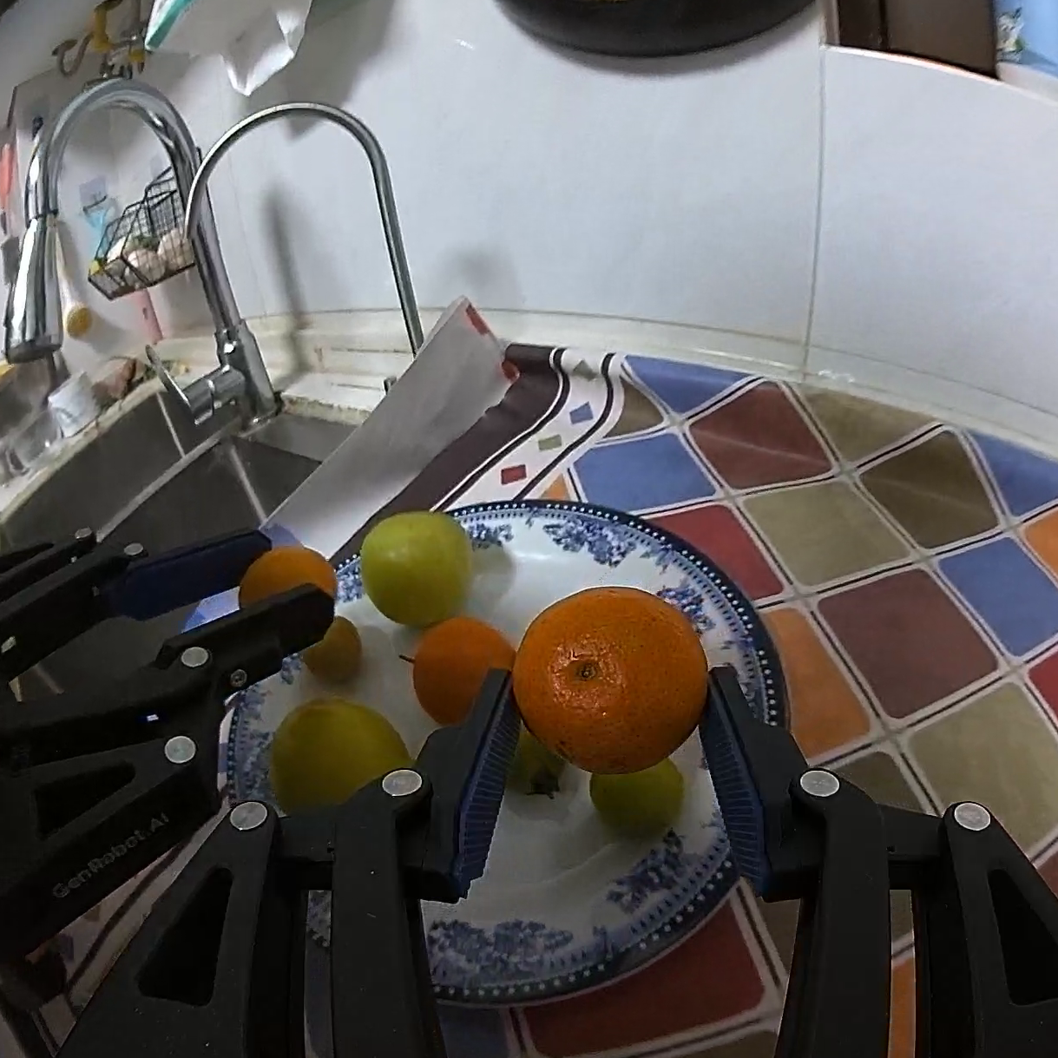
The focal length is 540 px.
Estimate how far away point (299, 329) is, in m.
0.49
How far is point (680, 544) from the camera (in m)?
0.24
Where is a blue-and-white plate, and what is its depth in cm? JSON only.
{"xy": [569, 905], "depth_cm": 13.2}
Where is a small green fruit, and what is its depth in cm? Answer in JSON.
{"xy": [416, 556], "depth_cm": 19.9}
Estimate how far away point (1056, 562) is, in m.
0.23
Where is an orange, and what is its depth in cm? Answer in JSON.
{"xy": [608, 667], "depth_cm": 10.4}
